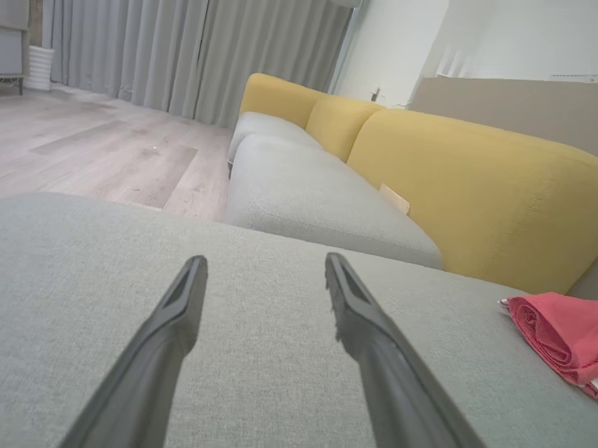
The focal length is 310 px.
**Question:** If I'm looking through this camera, how far away is the spot at pixel (522, 250)?
Options: 0.77 m | 0.25 m | 0.44 m
**Answer:** 0.77 m

**Question:** how far away is the spot at pixel (592, 314) from the spot at pixel (480, 208)
Options: 0.22 m | 0.44 m | 1.77 m | 0.88 m
**Answer:** 0.44 m

**Question:** At what distance from the camera does the spot at pixel (480, 208) appear?
Options: 0.85 m | 0.48 m
**Answer:** 0.85 m

**Question:** In this picture, how far from the camera is the spot at pixel (407, 362)?
Options: 0.07 m | 0.04 m | 0.11 m | 0.17 m
**Answer:** 0.07 m

**Question:** the spot at pixel (486, 169) vs the spot at pixel (592, 314), which is further away
Options: the spot at pixel (486, 169) | the spot at pixel (592, 314)
**Answer:** the spot at pixel (486, 169)

